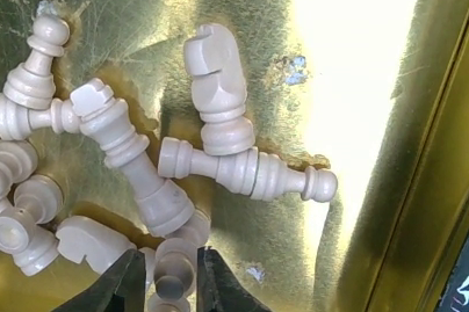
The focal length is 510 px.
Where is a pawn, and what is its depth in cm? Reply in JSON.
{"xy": [30, 86], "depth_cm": 15.4}
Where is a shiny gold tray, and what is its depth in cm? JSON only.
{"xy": [392, 13], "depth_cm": 14.8}
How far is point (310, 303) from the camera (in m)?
0.195
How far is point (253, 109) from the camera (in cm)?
16.4
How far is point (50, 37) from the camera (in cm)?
15.4
